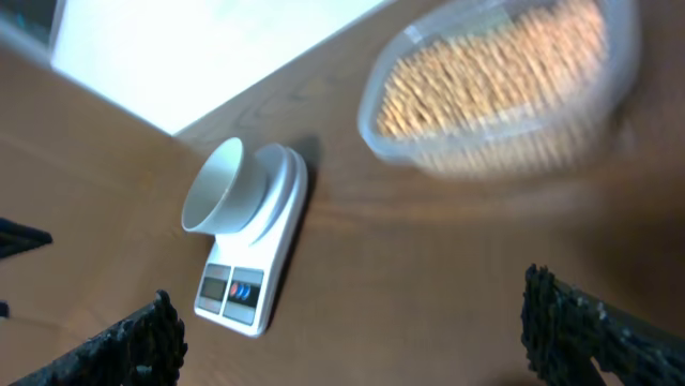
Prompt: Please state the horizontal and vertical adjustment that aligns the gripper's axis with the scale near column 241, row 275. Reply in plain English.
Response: It's 11.0 centimeters left and 17.2 centimeters down.

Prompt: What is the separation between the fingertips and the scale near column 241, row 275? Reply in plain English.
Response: 31.4 centimeters in a straight line.

